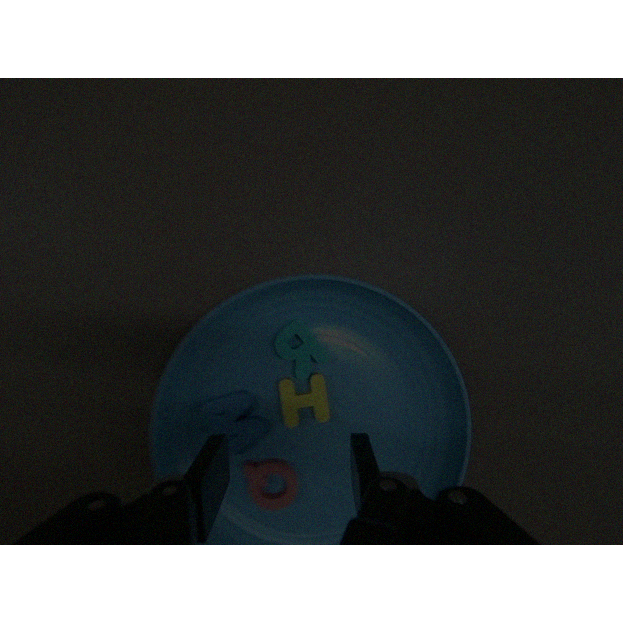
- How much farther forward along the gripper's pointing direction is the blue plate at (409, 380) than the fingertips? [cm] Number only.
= 8.7
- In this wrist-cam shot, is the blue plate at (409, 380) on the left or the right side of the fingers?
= right
